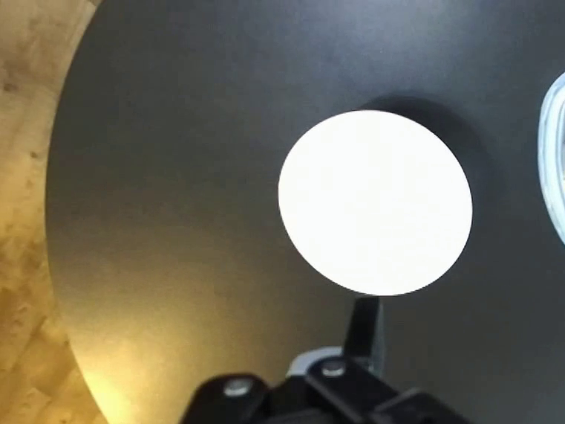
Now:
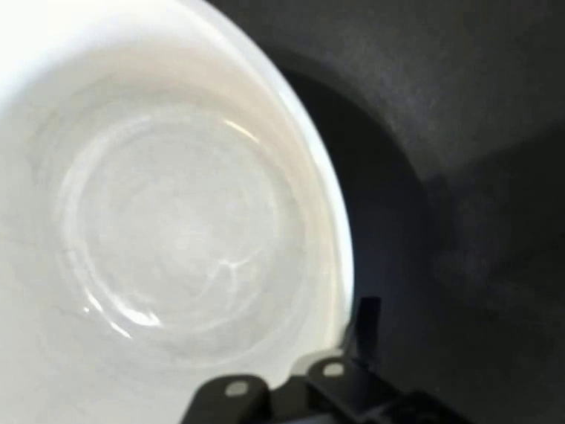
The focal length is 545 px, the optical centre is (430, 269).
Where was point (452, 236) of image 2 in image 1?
[482, 166]
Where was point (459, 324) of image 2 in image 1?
[491, 202]
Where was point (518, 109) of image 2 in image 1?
[501, 108]
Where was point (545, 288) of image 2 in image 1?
[525, 181]
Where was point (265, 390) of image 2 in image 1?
on the gripper
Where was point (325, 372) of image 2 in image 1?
on the gripper
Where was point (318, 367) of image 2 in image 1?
on the gripper
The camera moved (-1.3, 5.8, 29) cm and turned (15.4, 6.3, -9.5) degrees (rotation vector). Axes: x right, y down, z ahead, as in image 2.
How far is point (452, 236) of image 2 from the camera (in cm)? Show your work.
Same point in image 1: (482, 166)
Lens distortion: small
With the camera's turn undone = (482, 166) rotated by (-15.4, -6.3, 9.5) degrees = (425, 318)
Disparity in y = 318 - 236 = 82 px
Pixels from centre = 318 - 269 = 49 px
Depth = (focal length * move down - pixels from centre * move ahead) / disparity = (545 * 5.8 - 49 * 29) / 82 = (3161 - 1421) / 82 = 1740 / 82 = 21.2 cm
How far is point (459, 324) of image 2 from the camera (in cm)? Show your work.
Same point in image 1: (491, 202)
Lens distortion: small
With the camera's turn undone = (491, 202) rotated by (-15.4, -6.3, 9.5) degrees = (429, 355)
Disparity in y = 355 - 324 = 31 px
Pixels from centre = 355 - 269 = 86 px
Depth = (focal length * move down - pixels from centre * move ahead) / disparity = (545 * 5.8 - 86 * 29) / 31 = (3161 - 2494) / 31 = 667 / 31 = 21.5 cm
